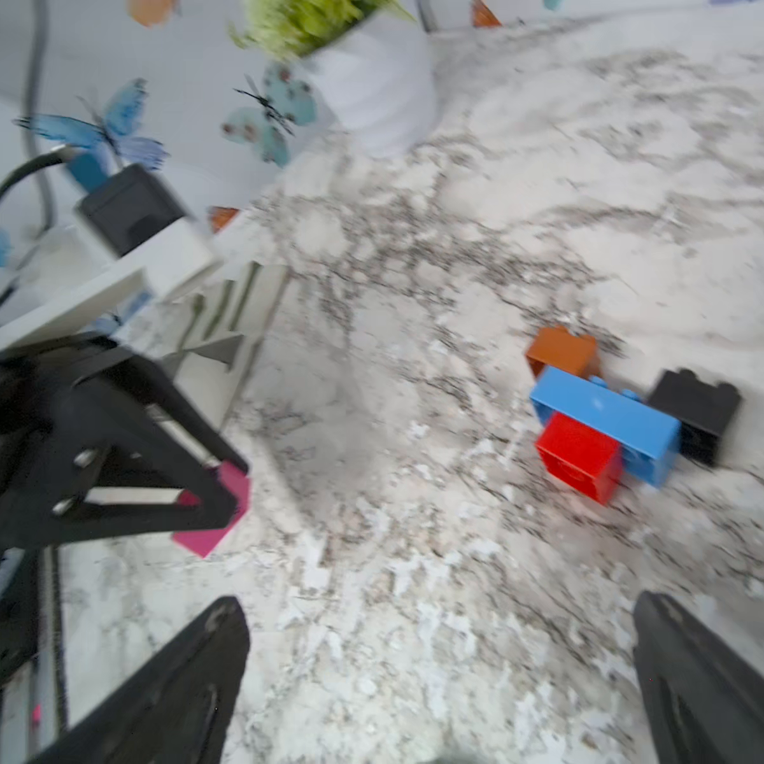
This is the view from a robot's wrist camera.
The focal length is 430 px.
<question>In a horizontally flipped, selfie-style version of this photo, is the orange brick @ (x=562, y=351) on the left or right?
(A) left
(B) right</question>
<answer>A</answer>
<question>If the red brick @ (x=581, y=456) had to be moved to sit on the centre marker, should it go right or left?
(A) right
(B) left</question>
<answer>B</answer>
